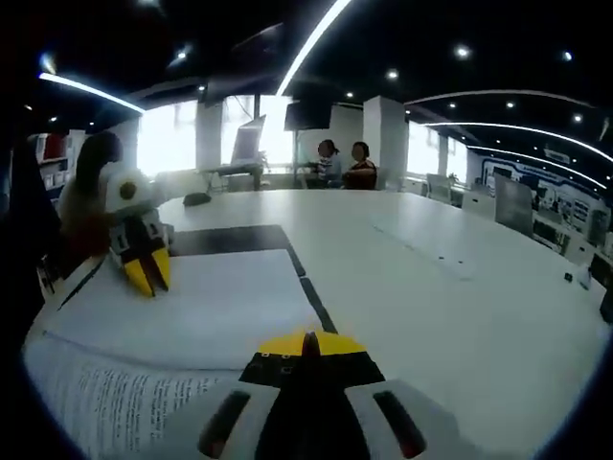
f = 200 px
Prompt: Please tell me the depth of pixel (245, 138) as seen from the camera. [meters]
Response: 0.921

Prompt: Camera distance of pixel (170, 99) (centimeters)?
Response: 280.5

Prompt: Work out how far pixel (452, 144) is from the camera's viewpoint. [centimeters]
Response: 456.2

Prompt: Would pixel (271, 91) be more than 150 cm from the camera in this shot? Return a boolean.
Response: True

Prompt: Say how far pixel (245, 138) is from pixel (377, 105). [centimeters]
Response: 394.3

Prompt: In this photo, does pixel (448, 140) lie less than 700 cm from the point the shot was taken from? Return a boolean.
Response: True

